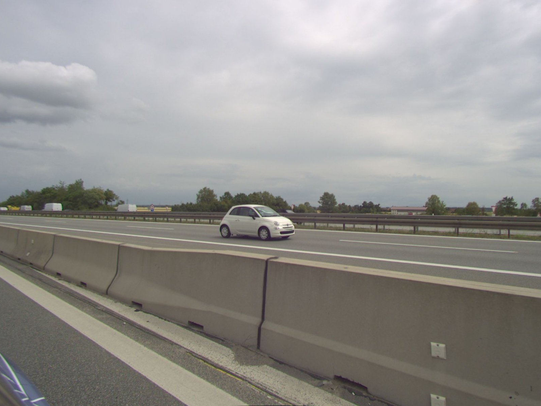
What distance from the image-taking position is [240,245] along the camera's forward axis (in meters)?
12.8

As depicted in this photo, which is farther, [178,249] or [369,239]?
[369,239]

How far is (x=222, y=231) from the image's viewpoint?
1539 centimetres

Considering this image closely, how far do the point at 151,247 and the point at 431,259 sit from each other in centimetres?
940

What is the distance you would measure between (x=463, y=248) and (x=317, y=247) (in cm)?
484

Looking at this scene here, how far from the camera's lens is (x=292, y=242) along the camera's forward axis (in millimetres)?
13538

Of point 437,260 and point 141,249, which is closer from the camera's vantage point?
point 437,260

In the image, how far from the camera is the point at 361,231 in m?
19.1

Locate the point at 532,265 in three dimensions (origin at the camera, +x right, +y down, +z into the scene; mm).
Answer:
(6275, 1449, 7945)

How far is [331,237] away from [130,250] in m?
8.70

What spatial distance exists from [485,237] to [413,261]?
891 centimetres

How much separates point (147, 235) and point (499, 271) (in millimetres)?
15686

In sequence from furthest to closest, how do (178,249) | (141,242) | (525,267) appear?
(141,242) → (178,249) → (525,267)

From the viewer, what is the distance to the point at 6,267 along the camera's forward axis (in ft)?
28.2

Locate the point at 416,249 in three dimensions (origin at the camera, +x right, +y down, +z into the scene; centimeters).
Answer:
(489, 151, 1119)

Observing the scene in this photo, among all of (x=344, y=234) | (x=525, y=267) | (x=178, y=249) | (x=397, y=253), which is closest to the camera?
(x=525, y=267)

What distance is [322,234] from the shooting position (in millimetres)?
17308

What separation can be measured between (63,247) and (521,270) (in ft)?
33.1

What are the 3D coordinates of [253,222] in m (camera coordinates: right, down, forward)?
(-0.76, 0.88, 15.51)

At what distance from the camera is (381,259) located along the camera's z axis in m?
8.93

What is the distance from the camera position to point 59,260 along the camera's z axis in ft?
25.0

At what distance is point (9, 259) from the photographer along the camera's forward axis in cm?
986

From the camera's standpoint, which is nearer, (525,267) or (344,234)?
(525,267)
